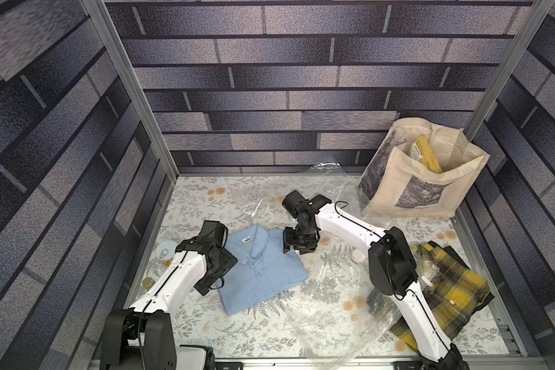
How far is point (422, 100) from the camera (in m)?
1.012
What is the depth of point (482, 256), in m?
1.042
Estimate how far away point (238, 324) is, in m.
0.847
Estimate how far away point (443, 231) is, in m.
1.054
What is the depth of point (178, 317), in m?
0.859
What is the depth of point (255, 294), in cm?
88.4
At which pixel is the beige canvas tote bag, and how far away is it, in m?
(411, 167), 0.891 m
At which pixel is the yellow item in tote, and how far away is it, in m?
(420, 151), 0.991 m
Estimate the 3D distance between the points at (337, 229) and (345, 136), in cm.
55.8
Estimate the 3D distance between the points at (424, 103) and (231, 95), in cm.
68.7
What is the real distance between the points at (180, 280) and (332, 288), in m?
0.533
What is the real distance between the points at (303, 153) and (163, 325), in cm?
89.4
